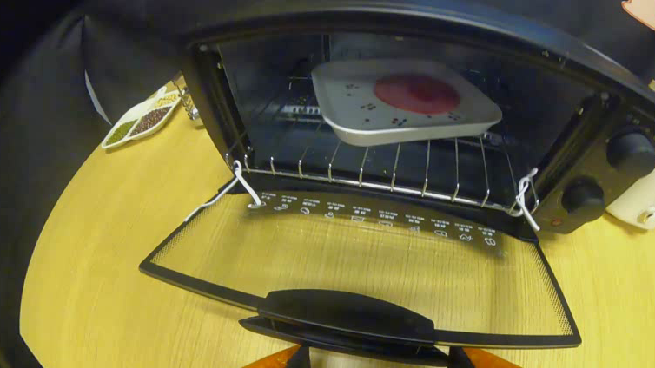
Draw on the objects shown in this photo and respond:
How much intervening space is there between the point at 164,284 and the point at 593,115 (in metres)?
0.35

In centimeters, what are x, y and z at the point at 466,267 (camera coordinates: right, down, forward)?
(10.4, 7.1, 18.3)

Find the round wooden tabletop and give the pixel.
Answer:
(107, 281)

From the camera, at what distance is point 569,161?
14.3cm

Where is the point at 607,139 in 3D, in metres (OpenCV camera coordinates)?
(0.177, -0.049, 0.111)

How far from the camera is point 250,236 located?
21.7 centimetres

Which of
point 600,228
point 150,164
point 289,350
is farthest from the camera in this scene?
point 150,164

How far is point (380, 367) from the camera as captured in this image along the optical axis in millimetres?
141

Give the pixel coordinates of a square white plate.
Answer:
[406, 101]

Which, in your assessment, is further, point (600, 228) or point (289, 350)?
point (600, 228)

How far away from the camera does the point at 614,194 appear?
0.14 meters

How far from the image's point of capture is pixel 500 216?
7.53 inches

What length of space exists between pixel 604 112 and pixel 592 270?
0.603 feet

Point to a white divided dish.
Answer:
(141, 121)

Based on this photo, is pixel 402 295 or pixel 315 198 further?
pixel 315 198

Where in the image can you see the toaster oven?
[428, 29]

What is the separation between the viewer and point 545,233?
0.672 ft

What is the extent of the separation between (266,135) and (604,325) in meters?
0.36

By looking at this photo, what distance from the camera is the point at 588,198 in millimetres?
140

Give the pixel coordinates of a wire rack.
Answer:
(376, 164)

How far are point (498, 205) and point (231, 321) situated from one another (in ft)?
0.74

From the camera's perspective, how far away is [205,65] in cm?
16.0
